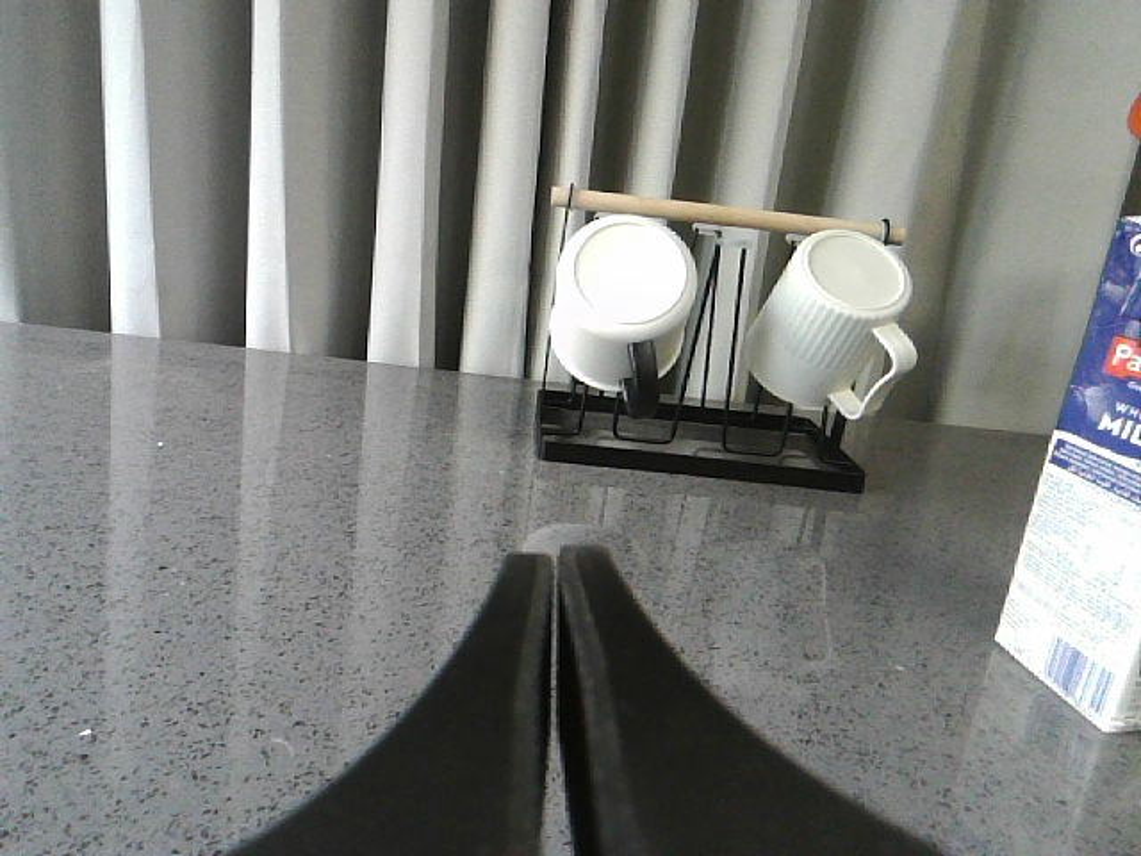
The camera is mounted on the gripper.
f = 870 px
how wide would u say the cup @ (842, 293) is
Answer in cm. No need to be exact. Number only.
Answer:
10
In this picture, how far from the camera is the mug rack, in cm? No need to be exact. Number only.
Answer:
67
